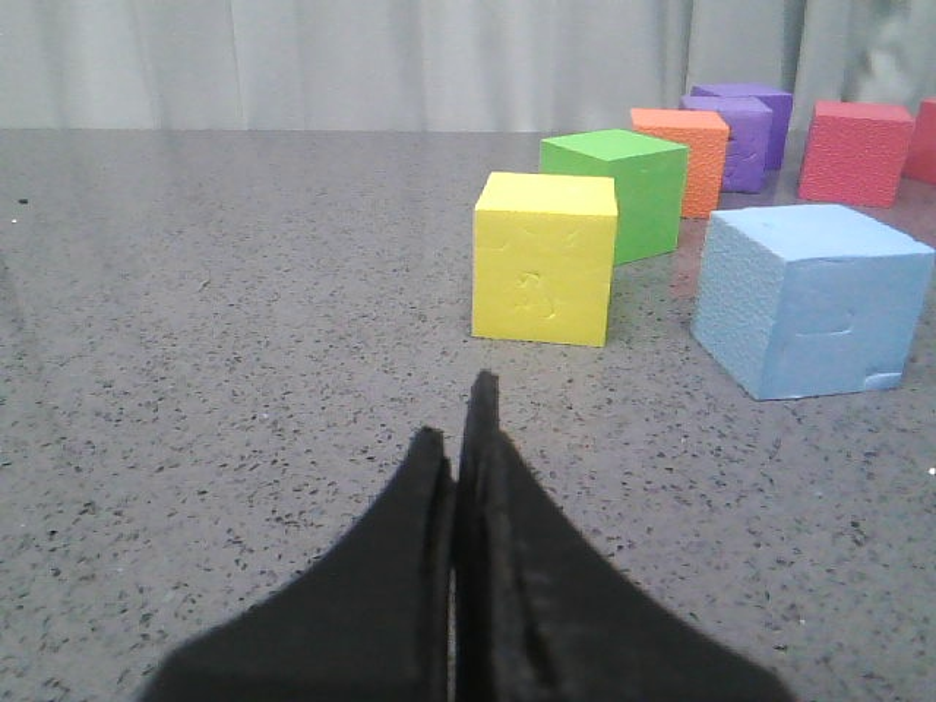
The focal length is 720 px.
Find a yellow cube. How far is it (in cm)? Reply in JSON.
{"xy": [544, 227], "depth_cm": 30.1}
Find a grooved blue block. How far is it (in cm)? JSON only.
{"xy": [813, 288], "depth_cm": 26.4}
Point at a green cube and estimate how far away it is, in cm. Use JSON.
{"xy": [645, 164], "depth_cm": 39.1}
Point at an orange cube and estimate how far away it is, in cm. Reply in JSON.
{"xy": [699, 130], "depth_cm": 45.9}
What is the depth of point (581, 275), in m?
0.308
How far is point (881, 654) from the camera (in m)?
0.179
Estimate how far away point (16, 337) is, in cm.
32.8
